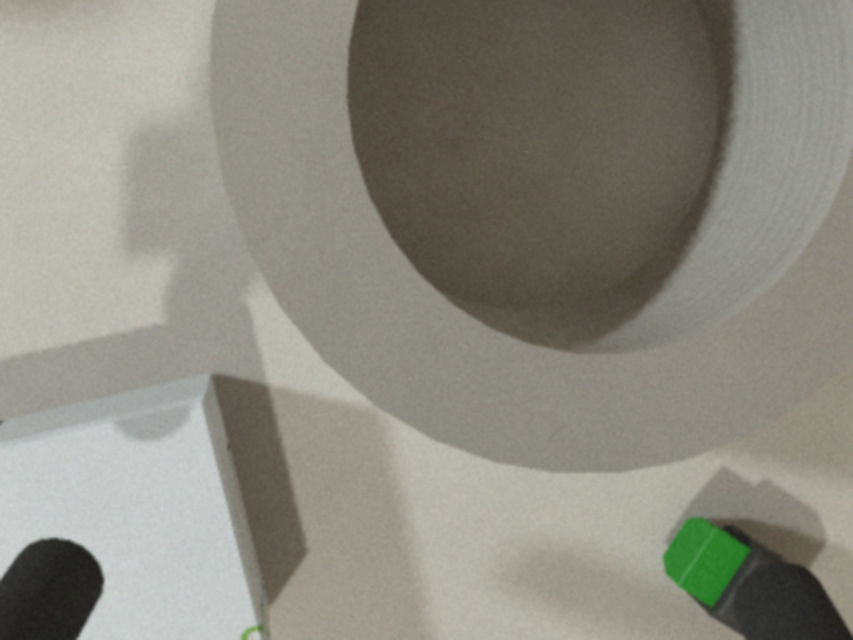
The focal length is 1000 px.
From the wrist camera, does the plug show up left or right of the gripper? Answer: Right
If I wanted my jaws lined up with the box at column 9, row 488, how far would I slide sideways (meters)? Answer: 0.067 metres left
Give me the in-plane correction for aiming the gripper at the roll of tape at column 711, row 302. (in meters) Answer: 0.046 metres right; 0.030 metres up
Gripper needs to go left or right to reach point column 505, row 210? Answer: Right
